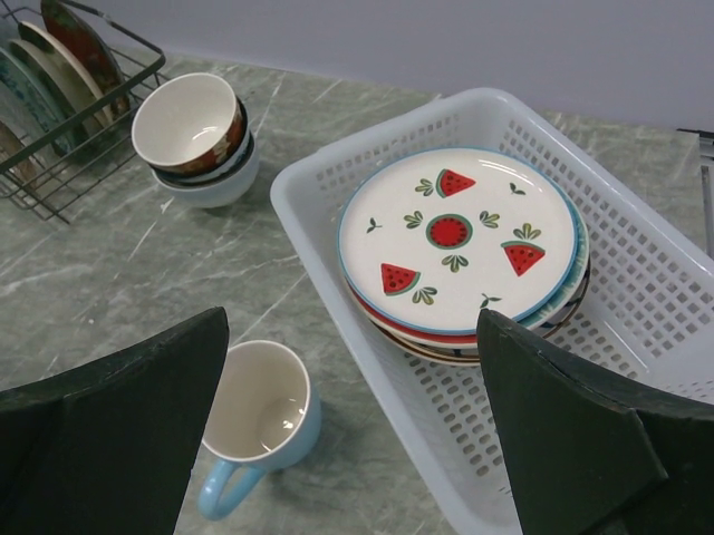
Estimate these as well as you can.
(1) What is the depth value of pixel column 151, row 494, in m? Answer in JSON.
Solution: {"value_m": 0.098}
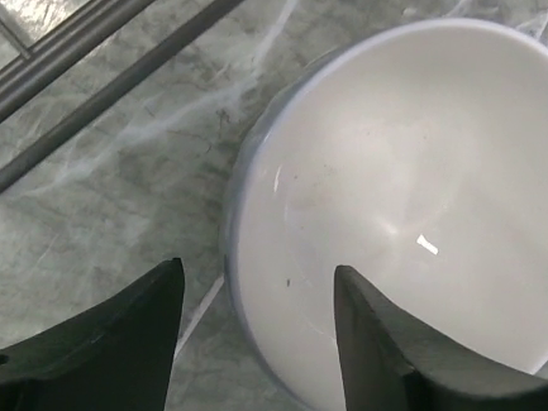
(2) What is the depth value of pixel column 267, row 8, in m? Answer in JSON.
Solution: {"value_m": 0.169}
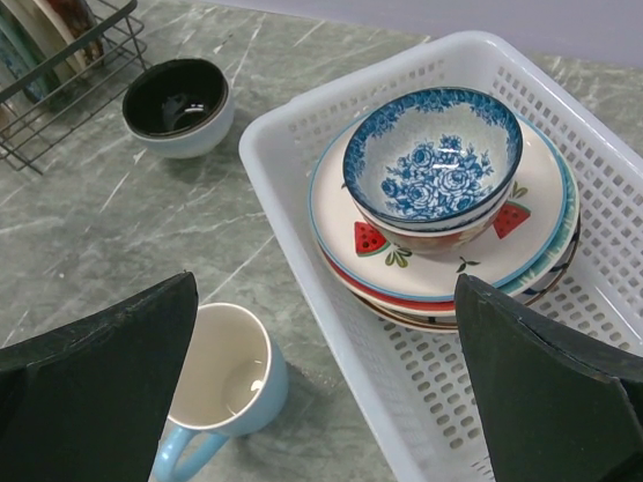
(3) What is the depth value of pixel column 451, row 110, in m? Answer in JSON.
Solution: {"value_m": 0.329}
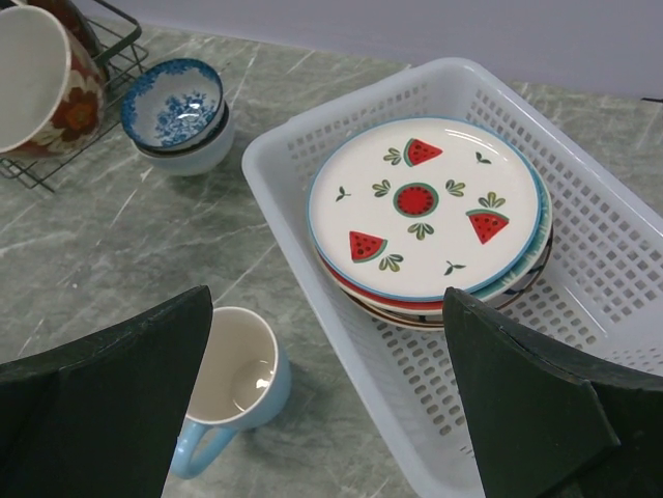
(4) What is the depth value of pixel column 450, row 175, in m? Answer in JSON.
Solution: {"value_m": 0.387}
